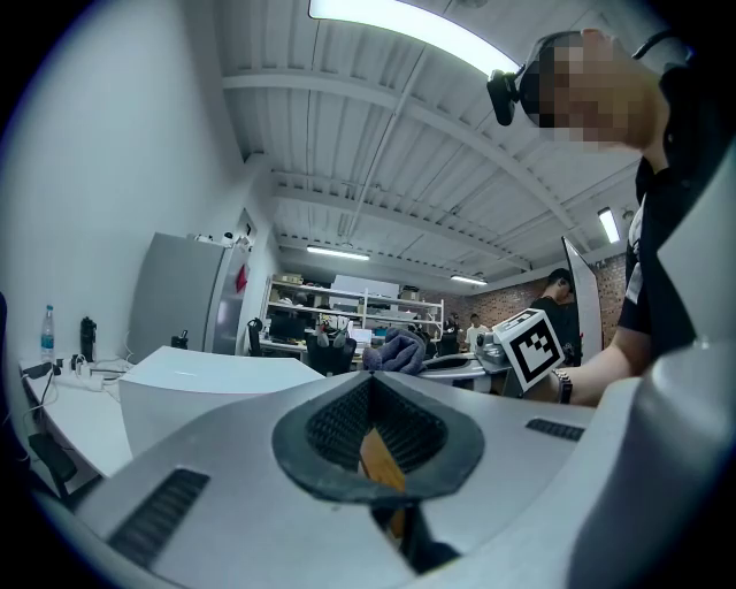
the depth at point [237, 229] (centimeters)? 139.0cm.
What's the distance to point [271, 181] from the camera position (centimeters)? 188.7cm.
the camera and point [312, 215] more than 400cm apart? No.
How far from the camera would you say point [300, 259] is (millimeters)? 3798mm.
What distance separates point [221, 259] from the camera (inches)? 29.8in.
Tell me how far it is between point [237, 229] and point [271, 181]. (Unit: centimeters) 97.0cm.
